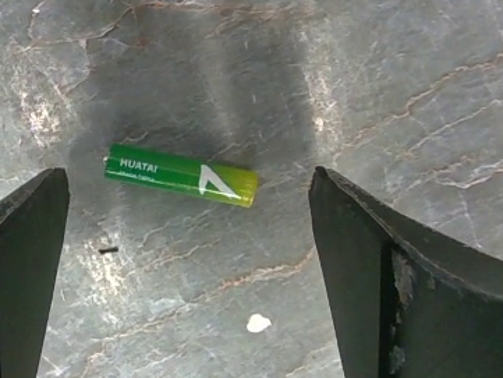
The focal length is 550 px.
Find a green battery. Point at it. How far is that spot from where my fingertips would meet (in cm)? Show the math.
Where the fingertips would meet: at (187, 183), depth ≈ 14.9 cm
Green battery: at (227, 184), depth ≈ 15.2 cm
Forward = object depth − fingertip depth = 15.2 − 14.9 = 0.3 cm
Right of the fingertips ≈ 1.1 cm
Down from the fingertips ≈ 0.1 cm
Distance = √(forward² + right² + down²) = √(0.3² + 1.1² + 0.1²) = 1.1 cm
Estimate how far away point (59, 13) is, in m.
0.15
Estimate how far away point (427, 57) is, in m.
0.15
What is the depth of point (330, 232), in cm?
13.2
